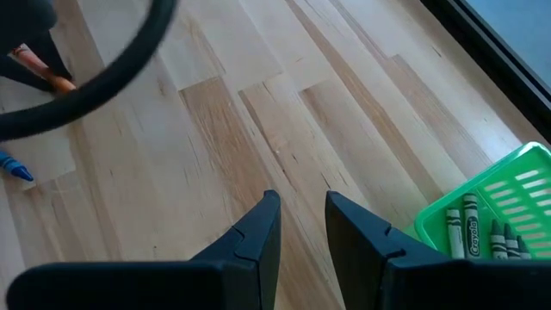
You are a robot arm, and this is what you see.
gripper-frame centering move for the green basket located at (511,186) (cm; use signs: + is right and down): (15.9, 3.7)
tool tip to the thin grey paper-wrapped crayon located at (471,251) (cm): 16.6
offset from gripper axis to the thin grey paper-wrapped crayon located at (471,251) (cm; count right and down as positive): (12.8, 8.1)
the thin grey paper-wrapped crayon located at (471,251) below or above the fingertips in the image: below
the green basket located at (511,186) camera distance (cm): 20.4
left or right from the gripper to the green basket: right
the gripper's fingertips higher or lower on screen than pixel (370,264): higher
